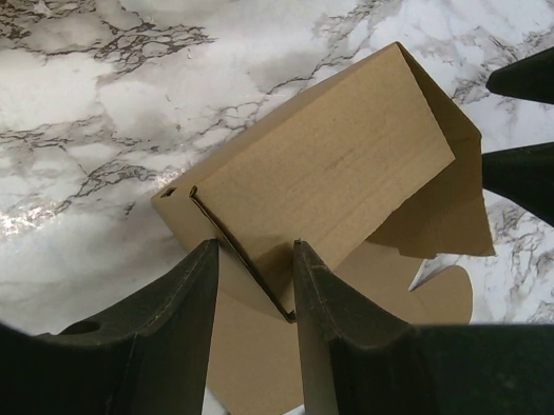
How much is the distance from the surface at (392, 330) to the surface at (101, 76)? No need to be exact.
~21cm.
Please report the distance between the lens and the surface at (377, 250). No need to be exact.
~29cm.
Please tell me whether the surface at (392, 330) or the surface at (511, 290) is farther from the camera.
The surface at (511, 290).
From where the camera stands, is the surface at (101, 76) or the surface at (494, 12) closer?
The surface at (101, 76).
